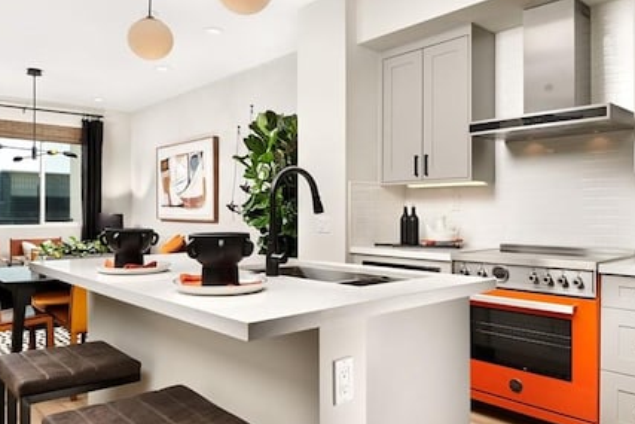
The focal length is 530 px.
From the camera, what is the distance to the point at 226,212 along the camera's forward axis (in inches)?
242

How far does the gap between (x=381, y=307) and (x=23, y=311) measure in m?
2.60

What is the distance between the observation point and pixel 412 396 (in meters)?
1.59

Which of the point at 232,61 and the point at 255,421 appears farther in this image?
the point at 232,61

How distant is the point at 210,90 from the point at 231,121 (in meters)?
0.67

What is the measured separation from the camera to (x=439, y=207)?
3985 millimetres

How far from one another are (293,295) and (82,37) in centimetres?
430

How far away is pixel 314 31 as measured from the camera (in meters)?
3.97

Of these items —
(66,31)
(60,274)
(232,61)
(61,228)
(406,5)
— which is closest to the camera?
(60,274)

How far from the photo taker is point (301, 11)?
13.4ft

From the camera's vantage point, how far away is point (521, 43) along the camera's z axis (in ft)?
11.7

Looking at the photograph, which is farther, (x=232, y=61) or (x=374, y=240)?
(x=232, y=61)

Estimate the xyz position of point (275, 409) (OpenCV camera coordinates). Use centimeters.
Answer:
(-12, 57, 150)

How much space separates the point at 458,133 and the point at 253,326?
9.07 feet

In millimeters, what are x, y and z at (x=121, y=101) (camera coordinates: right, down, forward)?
(-2858, -1597, 7508)

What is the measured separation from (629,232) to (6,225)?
293 inches

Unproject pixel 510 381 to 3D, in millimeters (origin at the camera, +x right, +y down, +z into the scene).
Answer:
(1053, 930, 2942)

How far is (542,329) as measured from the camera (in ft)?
9.25

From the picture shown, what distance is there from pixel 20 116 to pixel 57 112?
50cm

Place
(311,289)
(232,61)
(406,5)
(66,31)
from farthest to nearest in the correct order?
(232,61), (66,31), (406,5), (311,289)

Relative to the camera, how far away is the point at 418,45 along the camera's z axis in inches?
147

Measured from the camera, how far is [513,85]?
3.62 meters
